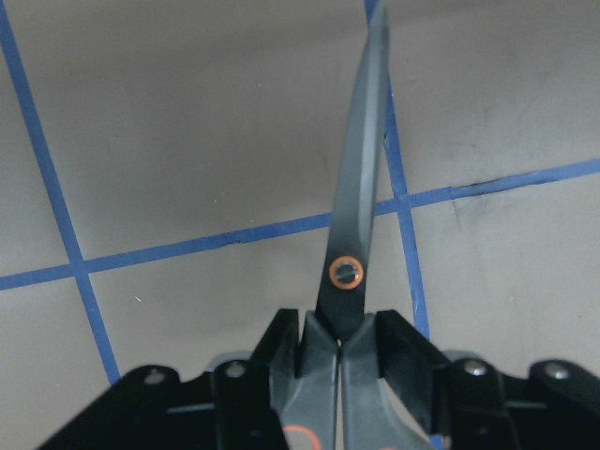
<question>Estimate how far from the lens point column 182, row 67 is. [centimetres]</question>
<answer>29.1 centimetres</answer>
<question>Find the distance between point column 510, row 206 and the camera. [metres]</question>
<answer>0.322 metres</answer>
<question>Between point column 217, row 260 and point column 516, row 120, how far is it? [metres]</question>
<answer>0.235 metres</answer>
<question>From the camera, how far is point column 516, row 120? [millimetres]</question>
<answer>310 millimetres</answer>
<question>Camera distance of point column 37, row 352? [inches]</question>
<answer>12.8 inches</answer>
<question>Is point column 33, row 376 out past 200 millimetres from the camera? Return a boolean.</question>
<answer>True</answer>
